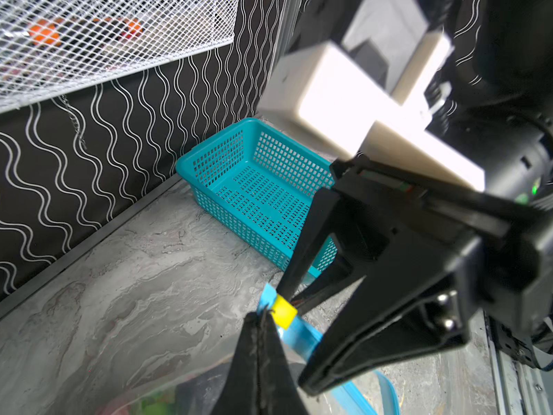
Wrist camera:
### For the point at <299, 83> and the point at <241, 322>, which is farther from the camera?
the point at <241, 322>

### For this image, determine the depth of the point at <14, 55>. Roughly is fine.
13 cm

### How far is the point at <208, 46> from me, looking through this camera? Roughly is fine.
28 cm

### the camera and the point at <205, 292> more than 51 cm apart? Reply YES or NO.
NO

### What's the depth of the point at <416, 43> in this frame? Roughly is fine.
8 cm

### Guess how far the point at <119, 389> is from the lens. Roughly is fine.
30 cm

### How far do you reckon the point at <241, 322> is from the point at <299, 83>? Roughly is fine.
39 cm

